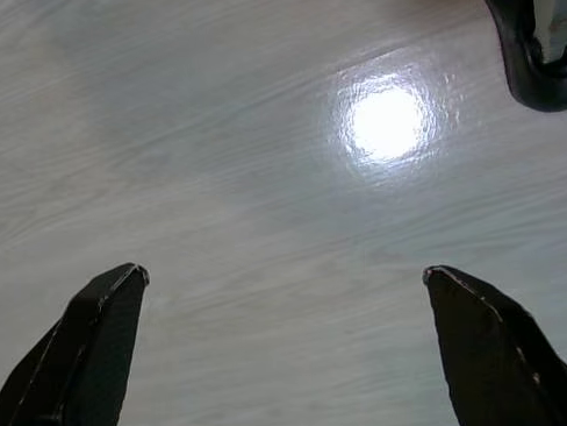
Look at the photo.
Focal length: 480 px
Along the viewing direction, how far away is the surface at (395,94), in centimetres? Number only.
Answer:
39.7
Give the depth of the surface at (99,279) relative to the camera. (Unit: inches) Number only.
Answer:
3.7
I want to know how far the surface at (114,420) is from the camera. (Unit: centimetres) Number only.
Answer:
8.3
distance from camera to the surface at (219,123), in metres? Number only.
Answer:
0.414
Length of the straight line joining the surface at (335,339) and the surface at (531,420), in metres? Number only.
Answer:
0.438
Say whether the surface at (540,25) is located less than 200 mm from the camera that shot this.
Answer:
no
